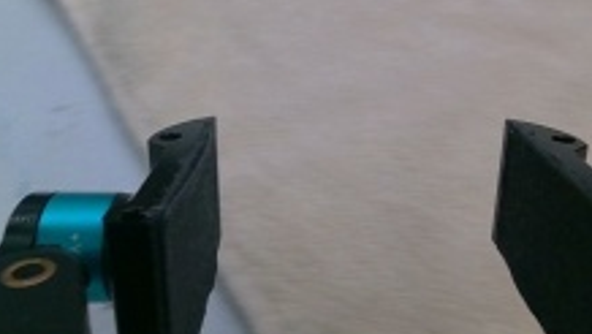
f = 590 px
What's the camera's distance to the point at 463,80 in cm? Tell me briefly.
The z-distance from the camera to the point at 463,80 is 19 cm.
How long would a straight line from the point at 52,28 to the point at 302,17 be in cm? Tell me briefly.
The point at 52,28 and the point at 302,17 sit about 8 cm from each other.
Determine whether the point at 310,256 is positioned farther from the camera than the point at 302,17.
No.
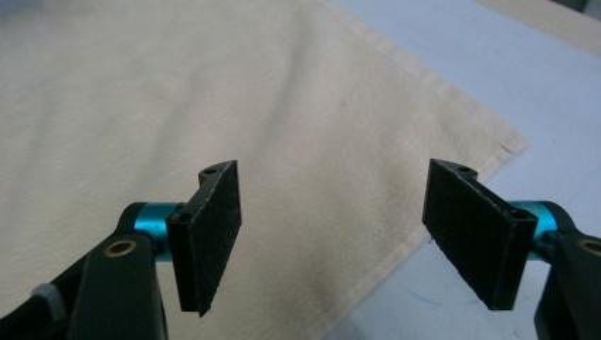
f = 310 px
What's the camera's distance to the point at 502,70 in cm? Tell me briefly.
The z-distance from the camera to the point at 502,70 is 20 cm.
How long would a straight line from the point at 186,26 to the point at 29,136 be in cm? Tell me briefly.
The point at 186,26 and the point at 29,136 sit about 13 cm from each other.
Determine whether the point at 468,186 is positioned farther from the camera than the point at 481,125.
No.
